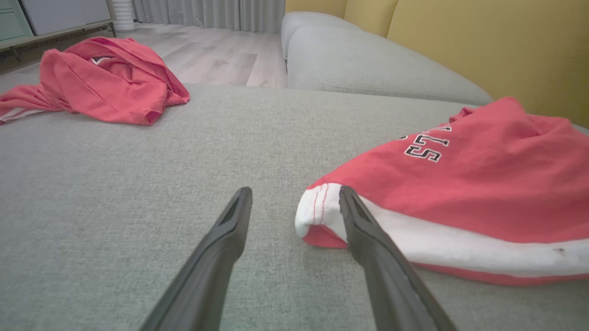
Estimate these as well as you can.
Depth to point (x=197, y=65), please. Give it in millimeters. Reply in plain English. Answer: The camera is separated from point (x=197, y=65) by 1666 mm.
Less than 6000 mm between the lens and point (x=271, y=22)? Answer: Yep.
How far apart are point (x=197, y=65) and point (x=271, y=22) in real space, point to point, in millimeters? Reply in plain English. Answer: The 3D distance between point (x=197, y=65) and point (x=271, y=22) comes to 1976 mm.
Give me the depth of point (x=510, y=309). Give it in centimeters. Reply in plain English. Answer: Point (x=510, y=309) appears at a camera distance of 13.0 cm.
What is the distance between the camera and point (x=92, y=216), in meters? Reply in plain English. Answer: The distance between the lens and point (x=92, y=216) is 0.149 m.
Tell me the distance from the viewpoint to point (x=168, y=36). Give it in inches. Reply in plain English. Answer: The camera sees point (x=168, y=36) at a depth of 94.6 in.
